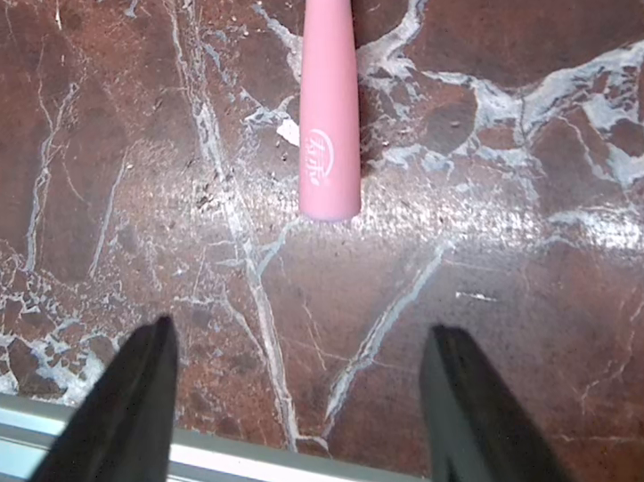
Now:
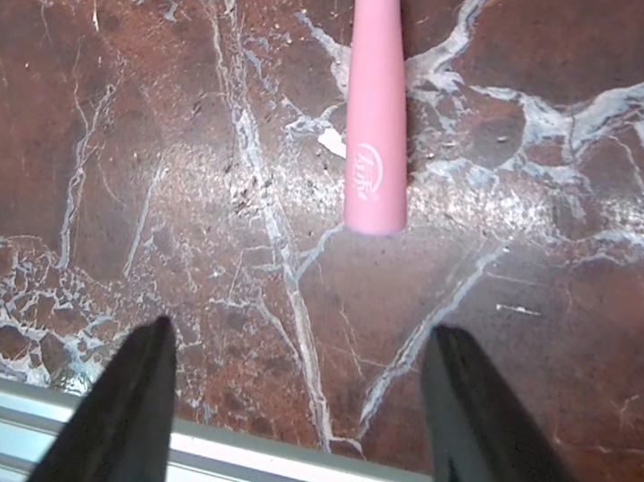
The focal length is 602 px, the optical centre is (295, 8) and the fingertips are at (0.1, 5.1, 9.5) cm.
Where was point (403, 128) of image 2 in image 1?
[355, 114]
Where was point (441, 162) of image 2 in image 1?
[397, 149]
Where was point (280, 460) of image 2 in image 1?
[248, 461]
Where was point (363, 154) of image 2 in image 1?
[315, 139]
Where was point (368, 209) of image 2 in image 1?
[320, 195]
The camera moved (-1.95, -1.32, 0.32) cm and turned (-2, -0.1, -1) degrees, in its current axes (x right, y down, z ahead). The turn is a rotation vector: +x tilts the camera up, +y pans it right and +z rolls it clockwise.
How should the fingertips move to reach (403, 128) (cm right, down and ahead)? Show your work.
Same point in image 1: (355, 114)
Lens distortion: small
Corrected for the turn = (355, 114) rotated by (2, 0.1, 1) degrees = (354, 94)
Parallax in x = 354 - 403 = -49 px
Pixels from centre = 354 - 295 = 59 px
Depth = (focal length · move right - pixels from centre · move ahead) / parallax = (602 · (-1.95) - 59 · 0.32) / (-49) = (-1173.9 - 18.88) / (-49) = -1192.78 / (-49) = 24.3 cm
Right of the camera ≈ 4.3 cm
Down from the camera ≈ 4.5 cm
Offset = (right, down, depth) - fingertips = (4.3, 4.5, 24.3) - (0.1, 5.1, 9.5) = (4.2, -0.6, 14.8) cm
Is that point where the fingertips would close? no
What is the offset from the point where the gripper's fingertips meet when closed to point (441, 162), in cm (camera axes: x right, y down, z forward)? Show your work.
Same point in image 1: (397, 149)
Lens distortion: small
Corrected for the turn = (397, 149) rotated by (2, 0.1, 1) degrees = (395, 129)
Parallax in x = 395 - 441 = -46 px
Pixels from centre = 395 - 295 = 100 px
Depth = (focal length · move right - pixels from centre · move ahead) / parallax = (602 · (-1.95) - 100 · 0.32) / (-46) = (-1173.9 - 32) / (-46) = -1205.9 / (-46) = 26.2 cm
Right of the camera ≈ 6.3 cm
Down from the camera ≈ 6.3 cm
Offset = (right, down, depth) - fingertips = (6.3, 6.3, 26.2) - (0.1, 5.1, 9.5) = (6.2, 1.2, 16.7) cm
Is that point where the fingertips would close? no
